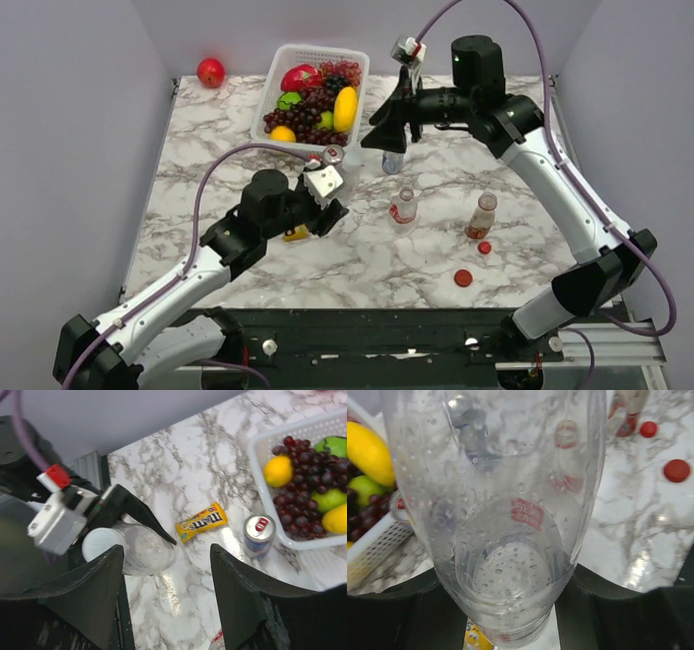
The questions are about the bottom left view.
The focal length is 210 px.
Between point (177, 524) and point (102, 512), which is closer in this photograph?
point (102, 512)

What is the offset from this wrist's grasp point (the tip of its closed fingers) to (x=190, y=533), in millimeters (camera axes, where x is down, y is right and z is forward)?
(9, 43, 353)

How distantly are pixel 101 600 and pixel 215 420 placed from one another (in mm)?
667

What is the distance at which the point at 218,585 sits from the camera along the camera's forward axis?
0.118m

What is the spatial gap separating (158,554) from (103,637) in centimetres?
12.6

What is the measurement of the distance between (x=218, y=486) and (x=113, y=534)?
429 millimetres

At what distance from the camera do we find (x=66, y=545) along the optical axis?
186 mm

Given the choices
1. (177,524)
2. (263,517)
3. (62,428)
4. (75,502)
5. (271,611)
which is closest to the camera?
(271,611)

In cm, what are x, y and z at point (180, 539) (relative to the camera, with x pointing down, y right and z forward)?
(4.4, 1.4, 51.7)

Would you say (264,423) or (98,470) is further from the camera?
(98,470)

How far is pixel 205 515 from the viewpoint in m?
0.513

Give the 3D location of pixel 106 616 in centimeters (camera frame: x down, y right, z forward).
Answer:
(5.0, -3.6, 11.0)

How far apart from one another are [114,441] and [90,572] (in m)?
0.734

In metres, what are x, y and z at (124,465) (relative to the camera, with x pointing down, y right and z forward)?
(-0.180, -0.164, 0.690)

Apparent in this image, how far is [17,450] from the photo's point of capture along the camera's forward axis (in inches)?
7.90

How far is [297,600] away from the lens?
0.043 meters

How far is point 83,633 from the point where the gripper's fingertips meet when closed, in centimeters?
7.6

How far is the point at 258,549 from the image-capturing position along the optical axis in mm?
386

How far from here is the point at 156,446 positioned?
0.681 meters

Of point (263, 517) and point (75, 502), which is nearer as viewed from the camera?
point (75, 502)

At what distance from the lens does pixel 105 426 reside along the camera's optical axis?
0.683m

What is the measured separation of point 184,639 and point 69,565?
0.368 m

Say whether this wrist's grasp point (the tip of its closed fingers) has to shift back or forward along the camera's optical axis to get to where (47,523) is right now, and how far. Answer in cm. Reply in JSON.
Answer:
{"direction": "forward", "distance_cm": 2.7}

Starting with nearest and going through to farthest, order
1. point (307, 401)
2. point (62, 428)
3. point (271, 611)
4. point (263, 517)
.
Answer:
1. point (271, 611)
2. point (263, 517)
3. point (307, 401)
4. point (62, 428)

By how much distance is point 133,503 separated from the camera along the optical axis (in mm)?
253

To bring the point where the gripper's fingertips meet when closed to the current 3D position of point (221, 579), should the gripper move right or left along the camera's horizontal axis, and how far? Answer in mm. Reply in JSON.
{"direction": "right", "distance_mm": 30}

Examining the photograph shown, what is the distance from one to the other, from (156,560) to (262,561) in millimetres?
313
